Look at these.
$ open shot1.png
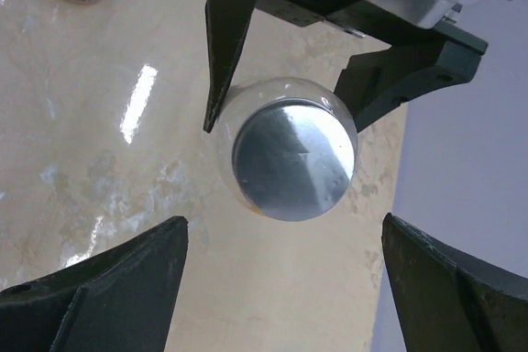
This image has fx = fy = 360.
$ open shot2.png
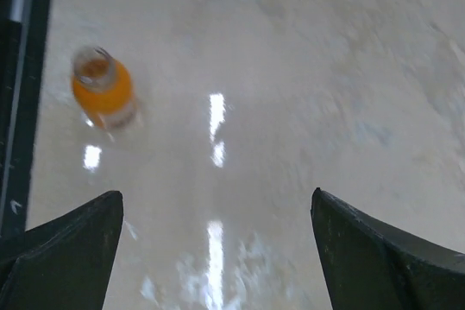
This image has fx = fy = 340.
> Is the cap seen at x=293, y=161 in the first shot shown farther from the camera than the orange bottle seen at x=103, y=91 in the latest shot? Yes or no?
No
